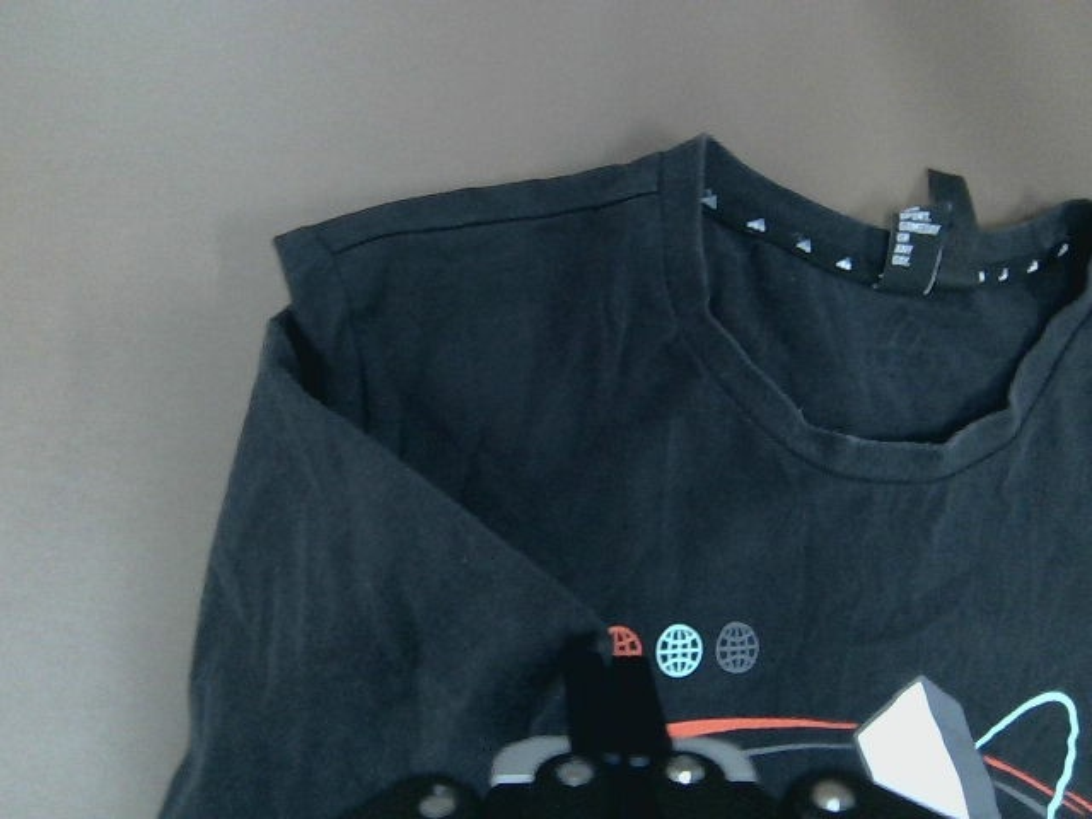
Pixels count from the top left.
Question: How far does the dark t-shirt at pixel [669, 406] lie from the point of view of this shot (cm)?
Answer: 27.2 centimetres from the camera.

